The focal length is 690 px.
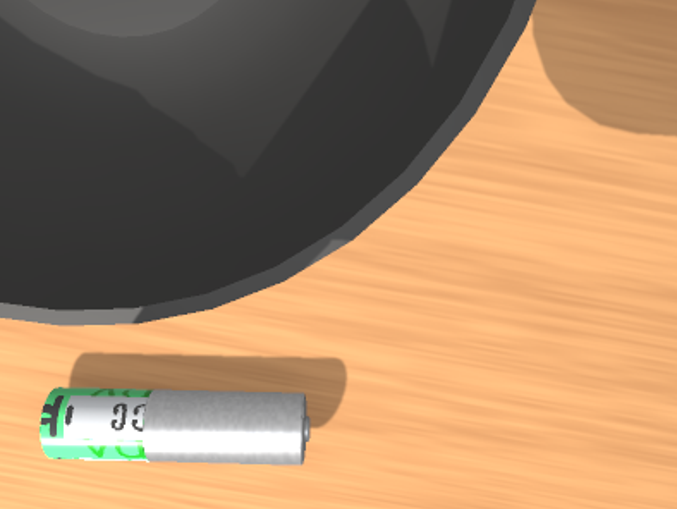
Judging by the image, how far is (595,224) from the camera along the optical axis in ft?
0.539

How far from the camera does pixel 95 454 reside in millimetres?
167

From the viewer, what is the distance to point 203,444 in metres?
0.165

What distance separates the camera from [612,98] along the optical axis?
0.155 meters

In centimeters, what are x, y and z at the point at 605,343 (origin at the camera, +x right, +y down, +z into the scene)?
(6.7, 2.3, 17.4)

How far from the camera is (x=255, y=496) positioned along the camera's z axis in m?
0.191

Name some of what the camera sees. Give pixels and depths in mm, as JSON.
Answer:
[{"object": "battery", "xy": [176, 425], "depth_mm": 165}]

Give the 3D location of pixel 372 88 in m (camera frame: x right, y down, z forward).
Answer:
(0.006, -0.030, 0.130)

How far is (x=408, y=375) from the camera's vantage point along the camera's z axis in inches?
7.00

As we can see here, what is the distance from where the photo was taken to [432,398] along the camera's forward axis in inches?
7.07

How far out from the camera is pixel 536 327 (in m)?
0.173
